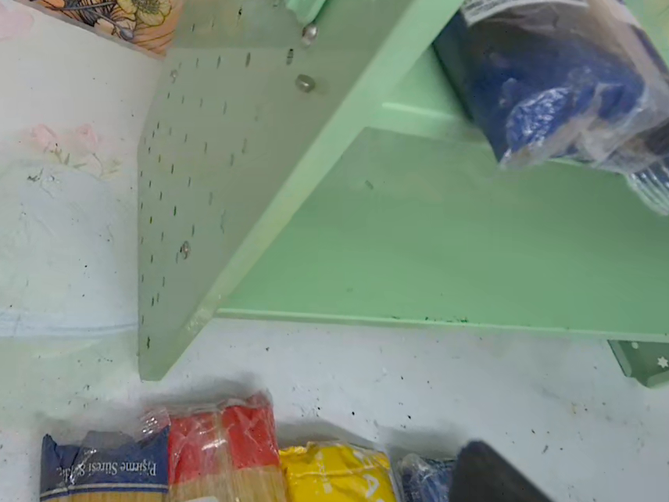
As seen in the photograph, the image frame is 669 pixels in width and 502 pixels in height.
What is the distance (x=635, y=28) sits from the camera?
19.5 centimetres

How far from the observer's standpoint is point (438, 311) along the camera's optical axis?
0.356m

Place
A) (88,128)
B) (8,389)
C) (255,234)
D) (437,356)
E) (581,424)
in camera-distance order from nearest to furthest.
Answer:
1. (255,234)
2. (8,389)
3. (88,128)
4. (437,356)
5. (581,424)

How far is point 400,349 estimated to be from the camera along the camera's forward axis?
1.628 feet

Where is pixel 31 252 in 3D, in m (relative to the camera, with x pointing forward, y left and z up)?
(0.352, 0.222, -0.004)

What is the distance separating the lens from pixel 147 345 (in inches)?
13.74

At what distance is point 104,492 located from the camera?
11.43 inches

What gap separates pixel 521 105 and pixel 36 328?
32.0cm

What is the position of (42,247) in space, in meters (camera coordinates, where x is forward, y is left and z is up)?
(0.359, 0.218, 0.000)

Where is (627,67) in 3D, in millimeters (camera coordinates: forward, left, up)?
(173, -81, 51)

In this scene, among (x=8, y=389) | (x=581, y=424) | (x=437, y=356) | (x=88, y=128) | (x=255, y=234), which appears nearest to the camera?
(x=255, y=234)

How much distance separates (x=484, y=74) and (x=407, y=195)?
0.729ft

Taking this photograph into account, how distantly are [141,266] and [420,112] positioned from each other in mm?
276

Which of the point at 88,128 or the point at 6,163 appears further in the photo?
the point at 88,128

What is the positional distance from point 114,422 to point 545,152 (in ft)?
0.973

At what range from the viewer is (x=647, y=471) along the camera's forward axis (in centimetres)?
58.1

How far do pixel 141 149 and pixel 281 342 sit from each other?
0.190 meters

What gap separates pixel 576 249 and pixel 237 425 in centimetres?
28.7

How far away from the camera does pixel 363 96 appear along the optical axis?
157mm

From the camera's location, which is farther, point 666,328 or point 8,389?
point 666,328

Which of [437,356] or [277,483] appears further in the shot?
[437,356]

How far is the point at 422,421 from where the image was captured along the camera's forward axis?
474 mm

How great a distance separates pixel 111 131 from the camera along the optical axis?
0.435 m
